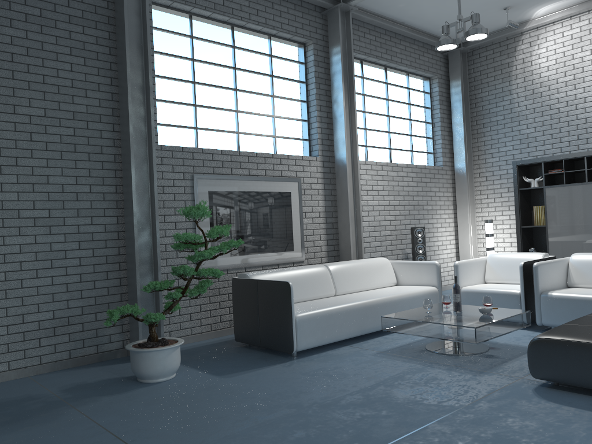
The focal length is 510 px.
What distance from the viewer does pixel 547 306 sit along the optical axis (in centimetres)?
483

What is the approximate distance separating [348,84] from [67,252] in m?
4.00

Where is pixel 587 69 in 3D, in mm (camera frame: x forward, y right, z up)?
(7163, 4067, 2128)

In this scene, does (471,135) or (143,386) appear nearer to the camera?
(143,386)

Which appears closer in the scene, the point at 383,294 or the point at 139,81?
the point at 139,81

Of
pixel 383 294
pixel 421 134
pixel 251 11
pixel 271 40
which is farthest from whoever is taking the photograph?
pixel 421 134

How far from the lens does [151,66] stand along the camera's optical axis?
4726 mm

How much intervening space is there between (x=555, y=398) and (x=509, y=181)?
554cm

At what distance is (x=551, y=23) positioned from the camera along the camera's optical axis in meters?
7.51

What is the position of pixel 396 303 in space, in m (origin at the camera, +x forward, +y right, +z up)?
(5.20, 1.02, -0.83)

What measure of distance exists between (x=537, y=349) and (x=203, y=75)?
4.27m

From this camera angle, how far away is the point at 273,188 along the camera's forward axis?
598cm

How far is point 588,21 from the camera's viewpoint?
23.4ft

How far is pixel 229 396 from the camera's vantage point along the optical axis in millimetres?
3432

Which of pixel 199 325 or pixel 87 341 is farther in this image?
pixel 199 325

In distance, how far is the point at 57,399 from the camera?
355 centimetres

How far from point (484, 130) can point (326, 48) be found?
322 cm

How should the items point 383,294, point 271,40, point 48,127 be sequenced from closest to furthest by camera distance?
point 48,127, point 383,294, point 271,40

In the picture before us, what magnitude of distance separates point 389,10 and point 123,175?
4379mm

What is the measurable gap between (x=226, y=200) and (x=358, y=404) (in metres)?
2.98

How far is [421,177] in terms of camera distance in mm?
7949

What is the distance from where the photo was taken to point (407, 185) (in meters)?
7.70

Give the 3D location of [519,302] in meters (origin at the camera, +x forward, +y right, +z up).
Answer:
(5.08, 2.21, -0.79)
